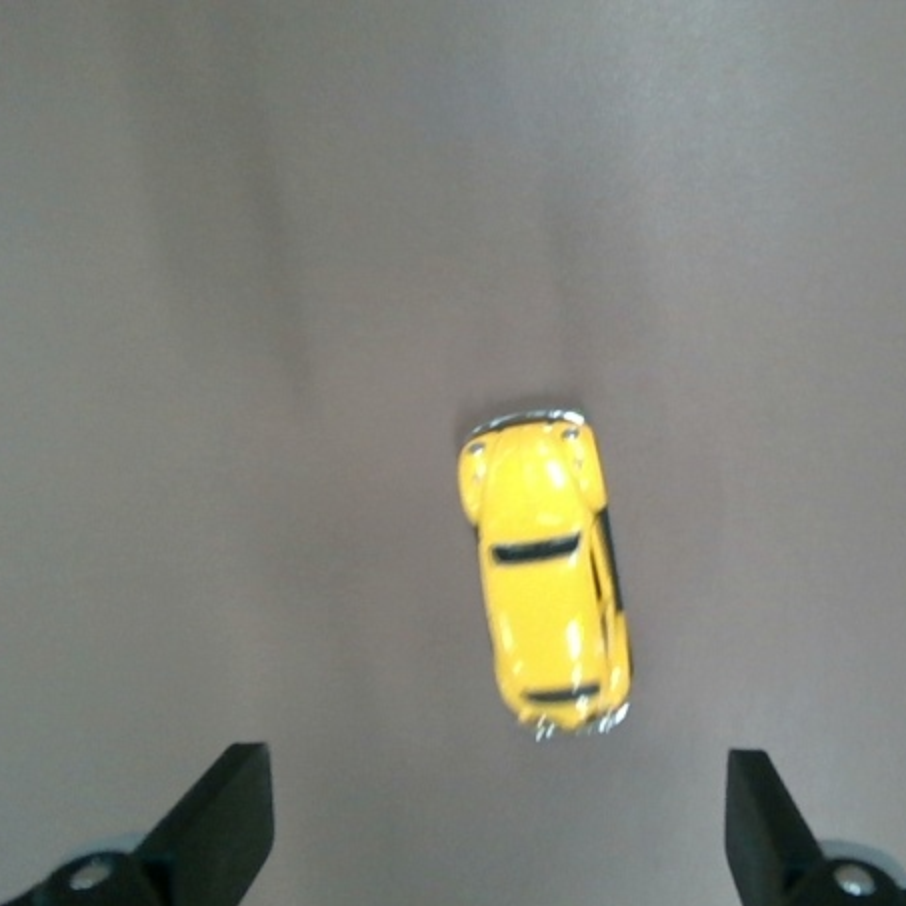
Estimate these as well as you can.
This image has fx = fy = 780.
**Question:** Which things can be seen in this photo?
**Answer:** A toy car and two gripper fingers

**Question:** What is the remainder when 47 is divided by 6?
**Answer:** The remainder is 5.

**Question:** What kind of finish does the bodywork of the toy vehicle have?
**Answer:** Smooth and glossy, with bright reflections

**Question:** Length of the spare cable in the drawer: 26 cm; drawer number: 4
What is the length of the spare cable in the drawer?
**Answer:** The spare cable in the drawer is 26 cm long.

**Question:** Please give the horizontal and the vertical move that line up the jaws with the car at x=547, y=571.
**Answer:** 0.8 cm right, 2.4 cm up.

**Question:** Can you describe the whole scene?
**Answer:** A yellow toy car sits on a plain grey-brown surface, seen from above. Two dark gripper fingers reach in from the bottom corners, one on each side. Nothing else is on the surface.

